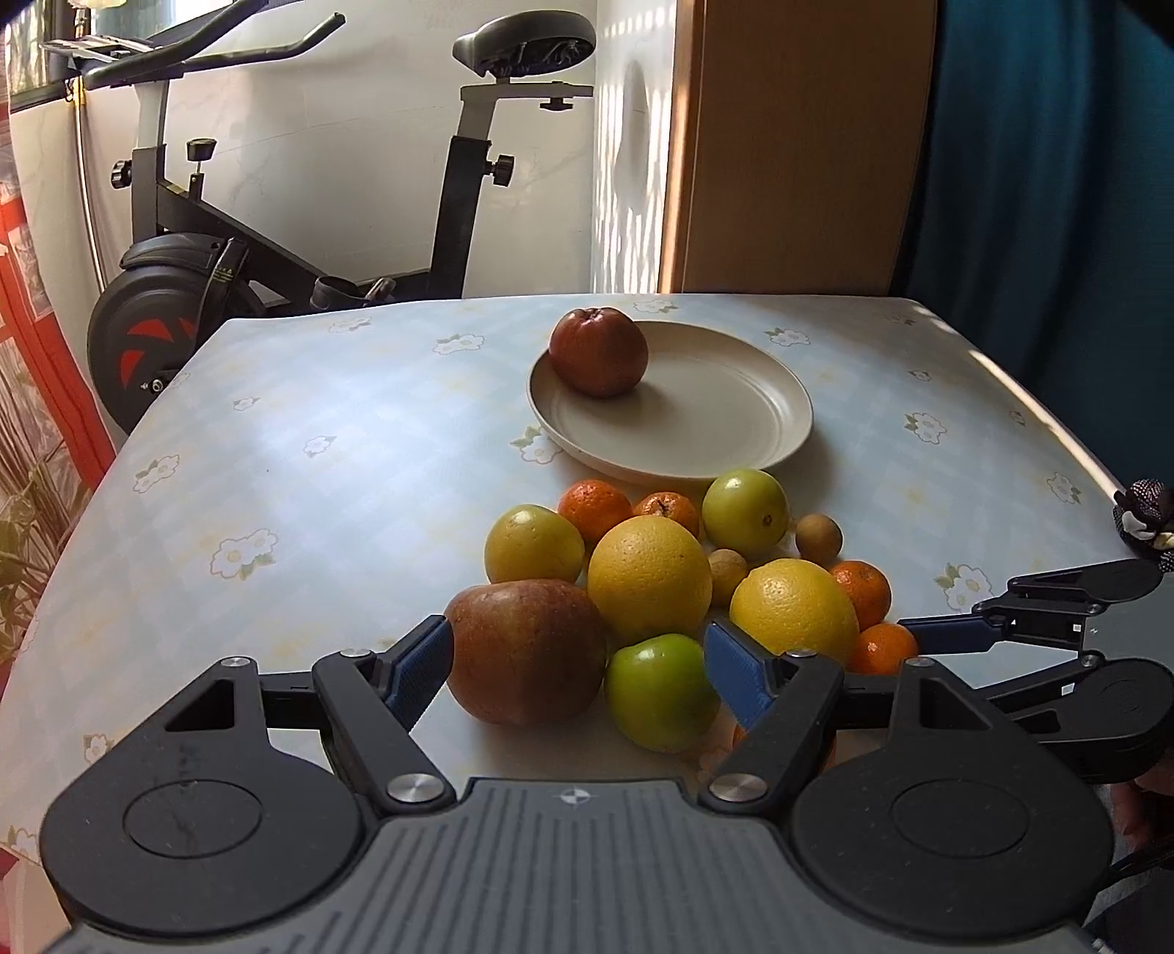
Q1. Does the large red apple near (596, 346) measure over 3 cm across?
[A] Yes [B] No
A1. [A]

Q2. The large red apple near (596, 346) doesn't move. Which direction in the frame, up or down, does the green apple near (662, 700) have to travel to reach it?
[A] up [B] down
A2. [A]

Q3. What is the camera-frame offset (left/right, up/down, forward/back) of the plate near (715, 405) relative to the orange near (862, 581)?
[A] 3.8 cm right, then 10.7 cm up, then 14.7 cm forward [B] 3.8 cm left, then 10.7 cm up, then 14.7 cm forward [C] 3.8 cm left, then 10.7 cm down, then 14.7 cm forward [D] 3.8 cm right, then 10.7 cm down, then 14.7 cm forward
A3. [B]

